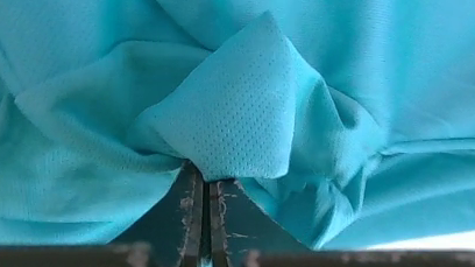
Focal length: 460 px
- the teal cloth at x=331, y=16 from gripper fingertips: 10cm
